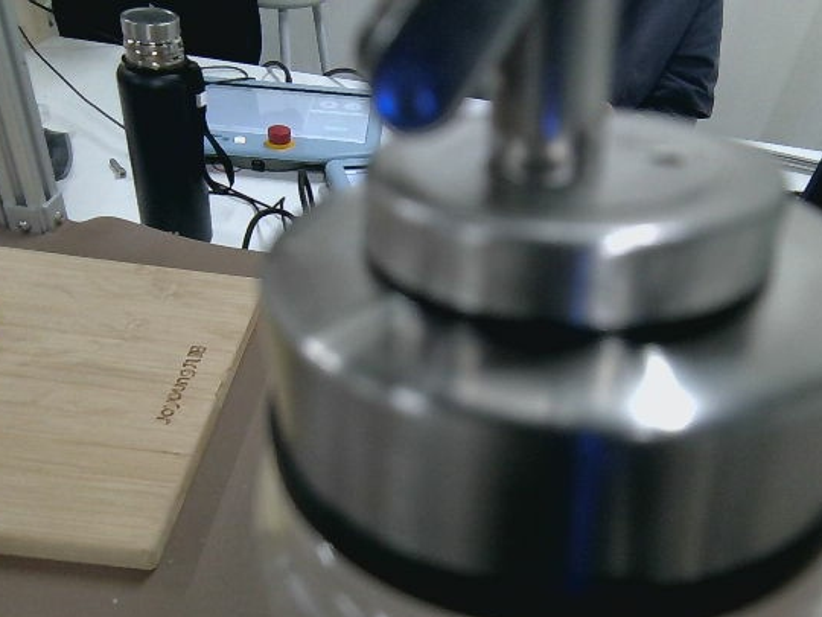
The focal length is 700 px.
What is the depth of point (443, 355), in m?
0.245
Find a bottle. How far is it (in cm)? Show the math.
Position in the image: (162, 84)
Edges: (124, 126), (203, 122)
Apparent span = sqrt((203 - 124)^2 + (126 - 122)^2) = 79 px
Actual span: about 7.2 cm
Depth = focal length * actual span / apparent span = 700 * 7.2 / 79 = 63.8 cm
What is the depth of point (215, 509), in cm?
38.8
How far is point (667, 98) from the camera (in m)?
1.353
